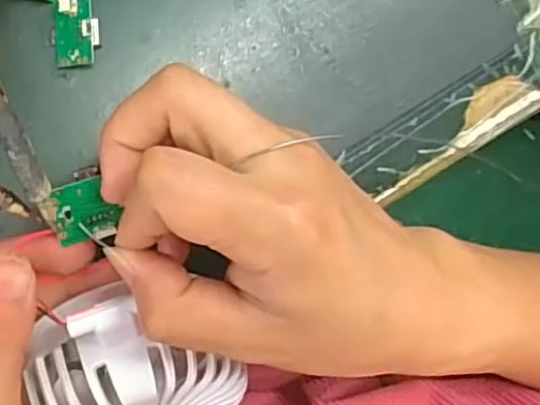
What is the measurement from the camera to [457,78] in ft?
1.089

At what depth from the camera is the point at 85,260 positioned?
21.5 cm

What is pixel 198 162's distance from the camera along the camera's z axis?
176mm

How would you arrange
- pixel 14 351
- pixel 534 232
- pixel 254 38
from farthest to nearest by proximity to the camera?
pixel 534 232, pixel 254 38, pixel 14 351

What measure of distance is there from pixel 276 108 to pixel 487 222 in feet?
2.831

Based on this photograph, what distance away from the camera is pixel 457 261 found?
241 mm

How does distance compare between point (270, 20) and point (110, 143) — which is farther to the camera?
point (270, 20)

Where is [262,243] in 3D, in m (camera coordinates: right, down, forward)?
(-0.002, 0.011, 0.180)

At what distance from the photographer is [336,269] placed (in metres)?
0.189

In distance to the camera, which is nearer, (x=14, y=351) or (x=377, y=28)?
(x=14, y=351)

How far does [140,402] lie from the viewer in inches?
8.77

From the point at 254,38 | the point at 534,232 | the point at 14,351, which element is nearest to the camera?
the point at 14,351

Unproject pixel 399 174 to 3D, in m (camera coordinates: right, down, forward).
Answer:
(0.062, -0.015, 0.330)

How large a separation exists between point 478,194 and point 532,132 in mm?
135

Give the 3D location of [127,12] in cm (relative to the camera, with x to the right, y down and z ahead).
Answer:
(-6.7, -9.0, 29.6)

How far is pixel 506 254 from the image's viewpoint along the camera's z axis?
0.266 m

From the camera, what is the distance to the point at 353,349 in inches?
8.13

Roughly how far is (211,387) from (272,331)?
7.5 centimetres

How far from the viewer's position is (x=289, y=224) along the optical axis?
179mm

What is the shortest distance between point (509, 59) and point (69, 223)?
0.780ft

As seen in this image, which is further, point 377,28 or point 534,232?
point 534,232

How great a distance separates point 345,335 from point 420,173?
0.150m
